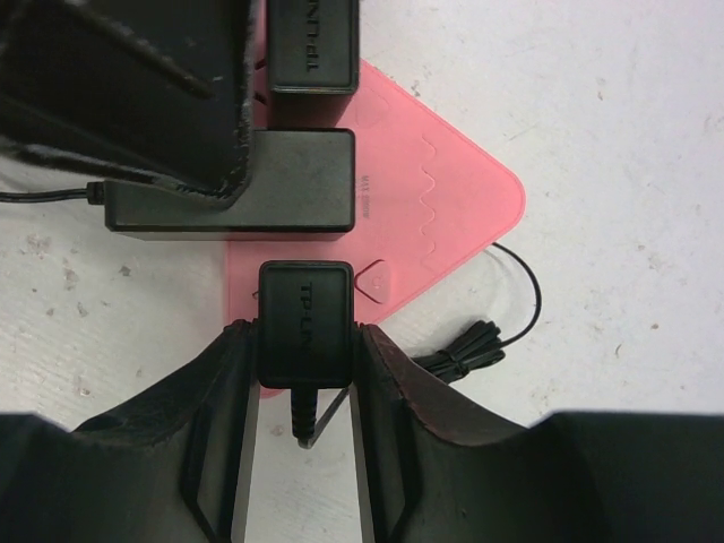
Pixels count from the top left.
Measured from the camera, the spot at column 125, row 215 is 128 millimetres away.
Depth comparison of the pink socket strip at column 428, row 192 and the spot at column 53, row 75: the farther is the pink socket strip at column 428, row 192.
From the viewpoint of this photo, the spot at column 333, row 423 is 223 millimetres away.
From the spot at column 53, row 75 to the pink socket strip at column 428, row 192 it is 135 millimetres.
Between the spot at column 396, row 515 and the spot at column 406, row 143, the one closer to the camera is the spot at column 396, row 515.
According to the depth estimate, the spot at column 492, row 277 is 252 millimetres from the camera.
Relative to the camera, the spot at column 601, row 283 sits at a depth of 278 millimetres.
